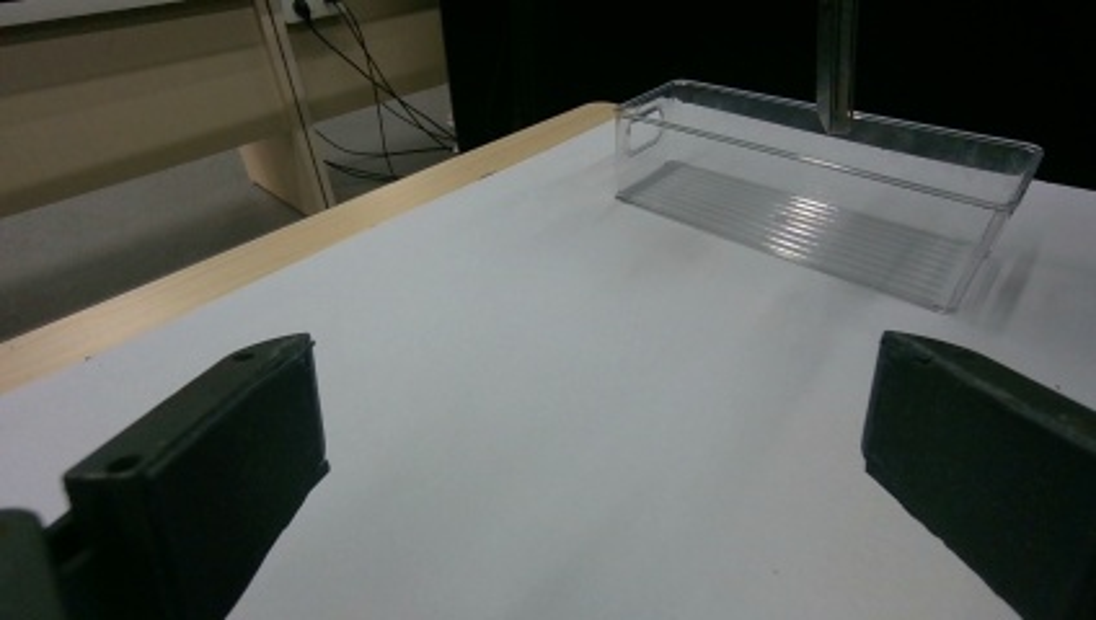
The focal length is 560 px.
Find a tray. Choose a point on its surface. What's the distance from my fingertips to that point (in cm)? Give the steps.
Where the fingertips would meet: pixel (596, 348), depth ~ 11.4 cm
Tray: pixel (983, 166), depth ~ 35.2 cm
Ahead = object depth - fingertip depth = 35.2 - 11.4 = 23.8 cm
Right of the fingertips ~ 26.5 cm
Down from the fingertips ~ -9.9 cm
Total distance = sqrt(ahead**2 + right**2 + down**2) = sqrt(23.8**2 + 26.5**2 + (-9.9)**2) = 37.0 cm
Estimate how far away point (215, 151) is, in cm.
147.9
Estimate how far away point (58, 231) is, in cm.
183.3
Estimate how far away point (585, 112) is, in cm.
67.0
